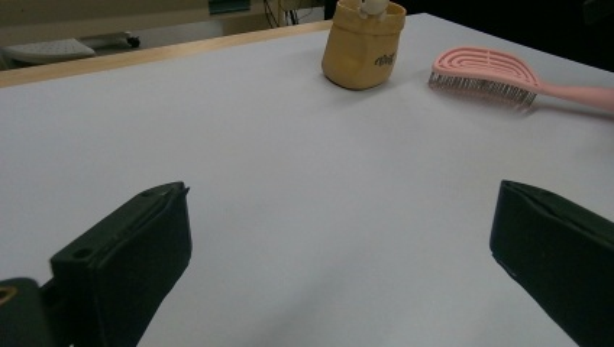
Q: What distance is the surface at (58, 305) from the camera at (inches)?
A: 2
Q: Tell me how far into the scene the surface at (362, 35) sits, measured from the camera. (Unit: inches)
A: 12
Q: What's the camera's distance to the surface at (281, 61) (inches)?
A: 15
